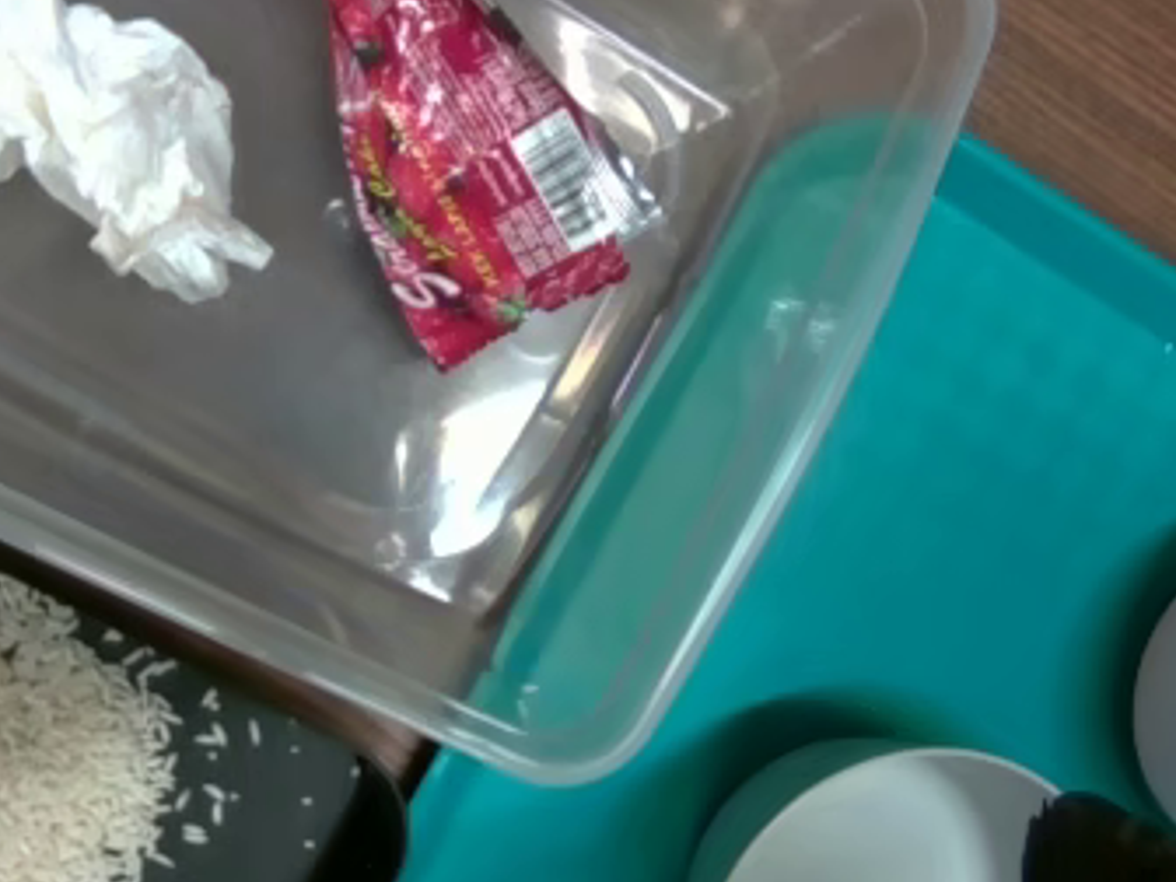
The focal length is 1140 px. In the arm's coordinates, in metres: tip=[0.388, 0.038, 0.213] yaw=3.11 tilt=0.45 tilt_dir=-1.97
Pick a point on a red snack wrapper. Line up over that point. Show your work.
Red snack wrapper: at (495, 190)
Going straight down, the gripper lands at: (343, 529)
Error right in the picture ≈ 0.035 m
Error up in the picture ≈ 0.088 m
Picture right, in the arm's axes = (cos(yaw), sin(yaw)) = (cos(3.11), sin(3.11)) = (-1.000, 0.032)
Picture up, in the arm's axes = (-sin(yaw), cos(yaw)) = (-0.032, -1.000)
Move = error right × picture right + error up × picture up = 0.035 × (-1.000, 0.032) + 0.088 × (-0.032, -1.000) = (-0.038, -0.087) m
Target = tip + move = (0.388, 0.038) + (-0.038, -0.087) = (0.350, -0.049) m
Distance to move = √((-0.038)² + (-0.087)²) = 0.095 m
Lined up already (within 0.02 m)? 0.095 ≥ 0.02, so no
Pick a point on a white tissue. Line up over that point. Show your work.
White tissue: at (12, 82)
Going straight down, the gripper lands at: (343, 529)
Error right in the picture ≈ -0.073 m
Error up in the picture ≈ 0.102 m
Picture right, in the arm's axes = (cos(yaw), sin(yaw)) = (cos(3.11), sin(3.11)) = (-1.000, 0.032)
Picture up, in the arm's axes = (-sin(yaw), cos(yaw)) = (-0.032, -1.000)
Move = error right × picture right + error up × picture up = -0.073 × (-1.000, 0.032) + 0.102 × (-0.032, -1.000) = (0.070, -0.104) m
Target = tip + move = (0.388, 0.038) + (0.070, -0.104) = (0.458, -0.066) m
Distance to move = √(0.070² + (-0.104)²) = 0.125 m
Lined up already (within 0.02 m)? 0.125 ≥ 0.02, so no
